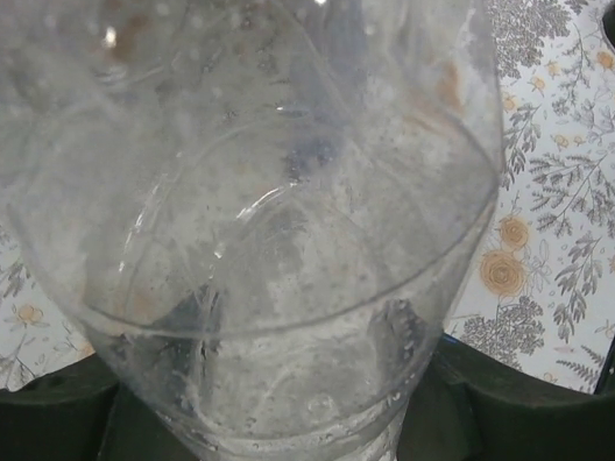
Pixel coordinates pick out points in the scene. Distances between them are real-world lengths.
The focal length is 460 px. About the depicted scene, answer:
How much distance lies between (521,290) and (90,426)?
0.39m

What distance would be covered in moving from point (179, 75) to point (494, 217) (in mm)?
323

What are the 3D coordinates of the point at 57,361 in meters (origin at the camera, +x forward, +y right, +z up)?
(0.325, -0.182, -0.095)

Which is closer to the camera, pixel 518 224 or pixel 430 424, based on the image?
pixel 430 424

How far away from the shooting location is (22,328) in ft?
1.08

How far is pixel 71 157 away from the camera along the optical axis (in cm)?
39.6

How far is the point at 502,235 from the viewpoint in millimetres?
405

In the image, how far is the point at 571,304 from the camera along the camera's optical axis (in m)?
0.39

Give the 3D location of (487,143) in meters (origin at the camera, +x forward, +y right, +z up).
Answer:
(0.441, 0.173, 0.083)

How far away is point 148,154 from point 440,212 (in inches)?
10.60

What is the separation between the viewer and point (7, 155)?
15.08 inches

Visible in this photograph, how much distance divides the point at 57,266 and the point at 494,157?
1.291 ft

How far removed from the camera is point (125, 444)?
0.07 m

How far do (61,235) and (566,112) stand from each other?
19.19 inches

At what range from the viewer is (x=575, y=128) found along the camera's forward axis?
459 mm

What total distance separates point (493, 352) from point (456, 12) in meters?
0.36

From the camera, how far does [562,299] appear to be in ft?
1.28

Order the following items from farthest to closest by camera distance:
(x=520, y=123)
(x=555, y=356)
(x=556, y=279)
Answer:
1. (x=520, y=123)
2. (x=556, y=279)
3. (x=555, y=356)

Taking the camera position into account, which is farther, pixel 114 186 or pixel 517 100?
pixel 517 100

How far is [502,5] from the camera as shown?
1.667 ft

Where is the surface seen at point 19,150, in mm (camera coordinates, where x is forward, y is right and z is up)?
(388, -248, 68)

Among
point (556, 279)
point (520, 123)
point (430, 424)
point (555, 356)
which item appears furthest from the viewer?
point (520, 123)

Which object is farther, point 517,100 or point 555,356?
point 517,100
